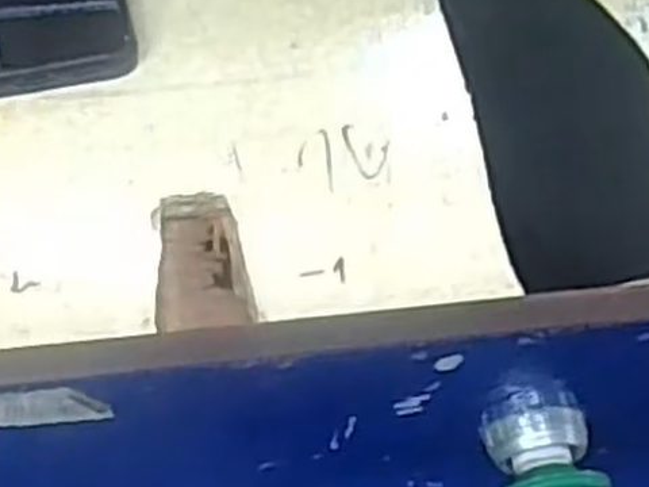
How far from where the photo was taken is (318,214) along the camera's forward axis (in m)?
0.344

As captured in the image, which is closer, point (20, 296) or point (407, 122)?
point (20, 296)

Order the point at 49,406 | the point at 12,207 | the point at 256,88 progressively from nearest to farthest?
the point at 49,406, the point at 12,207, the point at 256,88

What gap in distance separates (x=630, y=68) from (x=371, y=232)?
0.117 m

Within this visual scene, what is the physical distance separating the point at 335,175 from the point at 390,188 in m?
0.018

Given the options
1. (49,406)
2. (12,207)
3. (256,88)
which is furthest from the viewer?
(256,88)

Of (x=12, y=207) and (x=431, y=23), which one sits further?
(x=431, y=23)

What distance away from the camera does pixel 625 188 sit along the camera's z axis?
1.166 ft

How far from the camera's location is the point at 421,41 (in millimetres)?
387

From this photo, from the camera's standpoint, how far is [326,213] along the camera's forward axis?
34.4 centimetres

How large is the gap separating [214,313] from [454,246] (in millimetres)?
79

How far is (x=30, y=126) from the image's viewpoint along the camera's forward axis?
1.162 ft

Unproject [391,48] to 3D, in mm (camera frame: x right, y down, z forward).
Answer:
(25, -72, 385)

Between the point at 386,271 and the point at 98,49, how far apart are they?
0.432 ft

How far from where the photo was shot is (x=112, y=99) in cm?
36.2

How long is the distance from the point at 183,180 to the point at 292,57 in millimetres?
67

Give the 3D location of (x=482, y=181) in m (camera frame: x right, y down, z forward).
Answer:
(0.052, -0.021, 0.354)

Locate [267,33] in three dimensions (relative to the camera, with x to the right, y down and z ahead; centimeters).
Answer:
(-2.1, -7.8, 38.5)

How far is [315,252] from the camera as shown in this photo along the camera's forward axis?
0.336m

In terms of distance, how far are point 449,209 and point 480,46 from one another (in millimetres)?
73

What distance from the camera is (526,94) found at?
375 mm

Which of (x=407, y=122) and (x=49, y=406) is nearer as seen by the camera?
(x=49, y=406)

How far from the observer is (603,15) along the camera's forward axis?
395 mm
